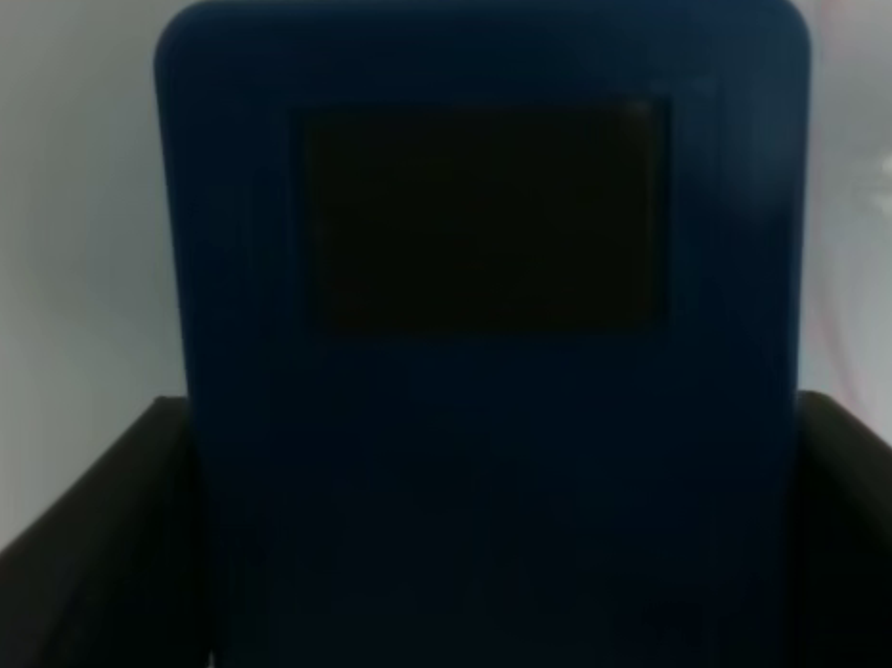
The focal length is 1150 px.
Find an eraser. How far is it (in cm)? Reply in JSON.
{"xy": [485, 389], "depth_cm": 9.8}
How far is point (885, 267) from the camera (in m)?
0.154
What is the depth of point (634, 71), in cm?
9.4
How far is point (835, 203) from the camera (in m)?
0.153
